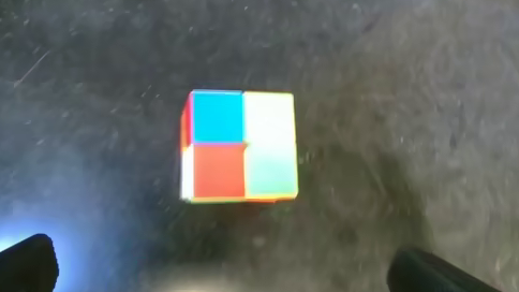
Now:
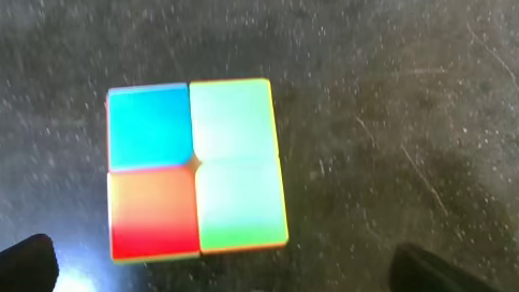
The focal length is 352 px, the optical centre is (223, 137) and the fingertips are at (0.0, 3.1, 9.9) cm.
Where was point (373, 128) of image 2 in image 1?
[342, 132]
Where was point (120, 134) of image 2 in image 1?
[199, 120]
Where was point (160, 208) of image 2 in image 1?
[222, 169]
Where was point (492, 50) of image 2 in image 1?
[424, 88]
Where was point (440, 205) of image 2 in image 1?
[381, 188]
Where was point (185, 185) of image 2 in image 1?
[238, 157]
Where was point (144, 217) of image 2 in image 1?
[213, 174]
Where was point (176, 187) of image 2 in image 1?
[232, 157]
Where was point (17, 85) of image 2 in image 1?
[90, 73]
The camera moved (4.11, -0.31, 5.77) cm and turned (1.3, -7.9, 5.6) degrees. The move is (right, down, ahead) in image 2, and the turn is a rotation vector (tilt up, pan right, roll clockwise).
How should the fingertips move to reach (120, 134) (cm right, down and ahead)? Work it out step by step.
Same point in image 1: (199, 120)
Lens distortion: small
Corrected for the turn = (199, 120) rotated by (-1.3, 7.9, -5.6) degrees = (246, 128)
Disparity in x = 246 − 120 = 126 px
Pixels from centre = 246 − 223 = 23 px
Depth = (focal length × move right − pixels from centre × move ahead) / disparity = (352 × 4.11 − 23 × 5.77) / 126 = (1446.72 − 132.71) / 126 = 1314.01 / 126 = 10.4 cm
Right of the camera = (x − centre x) × depth / focal length = (120 − 223) × 10.4 / 352 = -3.0 cm
Down from the camera = (y − centre y) × depth / focal length = (134 − 137) × 10.4 / 352 = -0.1 cm
From the fingertips = (right, down, depth) − fingertips = (-3.0, -0.1, 10.4) − (0.0, 3.1, 9.9) = (-3.0, -3.2, 0.5) cm
Is that point where the fingertips would close? no
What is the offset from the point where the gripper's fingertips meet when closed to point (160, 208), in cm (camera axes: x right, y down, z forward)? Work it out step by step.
Same point in image 1: (222, 169)
Lens distortion: small
Corrected for the turn = (222, 169) rotated by (-1.3, 7.9, -5.6) degrees = (274, 175)
Disparity in x = 274 − 160 = 114 px
Pixels from centre = 274 − 223 = 51 px
Depth = (focal length × move right − pixels from centre × move ahead) / disparity = (352 × 4.11 − 51 × 5.77) / 114 = (1446.72 − 294.27) / 114 = 1152.45 / 114 = 10.1 cm
Right of the camera = (x − centre x) × depth / focal length = (160 − 223) × 10.1 / 352 = -1.8 cm
Down from the camera = (y − centre y) × depth / focal length = (208 − 137) × 10.1 / 352 = 2.0 cm
From the fingertips = (right, down, depth) − fingertips = (-1.8, 2.0, 10.1) − (0.0, 3.1, 9.9) = (-1.8, -1.1, 0.2) cm
Is that point where the fingertips would close? maybe
